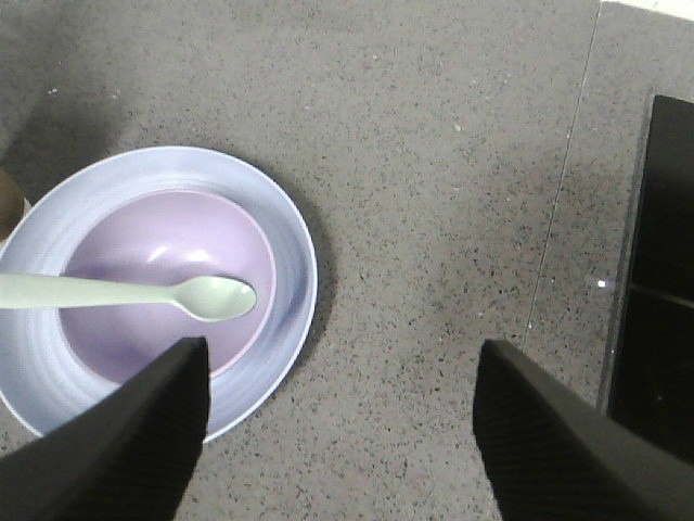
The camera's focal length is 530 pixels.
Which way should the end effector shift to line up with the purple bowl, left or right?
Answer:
left
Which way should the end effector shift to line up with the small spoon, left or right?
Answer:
left
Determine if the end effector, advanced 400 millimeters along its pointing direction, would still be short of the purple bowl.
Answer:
no
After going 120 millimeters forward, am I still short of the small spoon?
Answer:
yes
